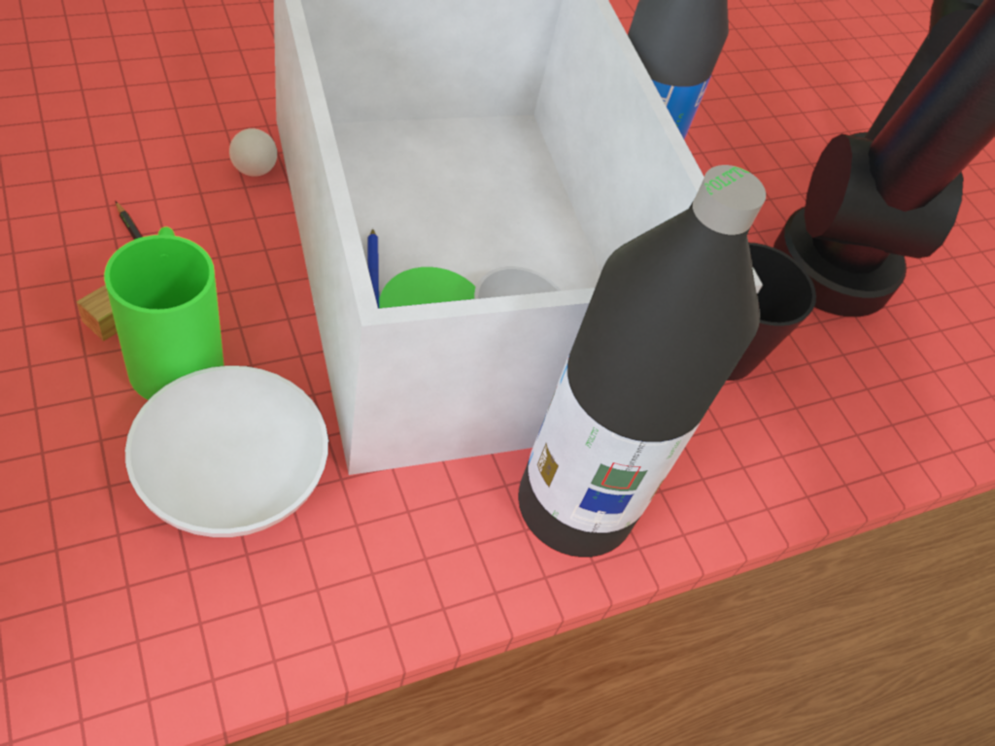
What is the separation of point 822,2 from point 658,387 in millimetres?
871

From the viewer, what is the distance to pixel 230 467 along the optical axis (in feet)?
2.139

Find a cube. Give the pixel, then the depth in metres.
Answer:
(98,313), 0.682 metres

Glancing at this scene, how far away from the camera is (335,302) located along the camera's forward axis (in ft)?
2.061

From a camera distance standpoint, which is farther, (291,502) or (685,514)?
(685,514)

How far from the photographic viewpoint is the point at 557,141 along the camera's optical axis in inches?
34.79

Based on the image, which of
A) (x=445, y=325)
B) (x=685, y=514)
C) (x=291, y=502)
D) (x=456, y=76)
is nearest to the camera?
(x=445, y=325)

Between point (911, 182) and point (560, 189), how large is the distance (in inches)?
11.85

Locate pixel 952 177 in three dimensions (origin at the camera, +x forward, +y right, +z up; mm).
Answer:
(729, 352, 151)

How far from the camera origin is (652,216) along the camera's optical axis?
2.357 feet

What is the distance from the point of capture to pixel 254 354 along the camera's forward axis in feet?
2.347

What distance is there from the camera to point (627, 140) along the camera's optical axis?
29.30 inches

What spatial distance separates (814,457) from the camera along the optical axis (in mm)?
749

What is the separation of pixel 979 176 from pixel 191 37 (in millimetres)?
825

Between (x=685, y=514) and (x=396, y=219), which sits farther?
(x=396, y=219)

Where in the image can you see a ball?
(253, 152)

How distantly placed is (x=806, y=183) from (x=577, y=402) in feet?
1.722

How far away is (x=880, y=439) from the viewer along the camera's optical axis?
2.530 feet

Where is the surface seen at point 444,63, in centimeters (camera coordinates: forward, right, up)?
(85.6, -4.8, 28.1)
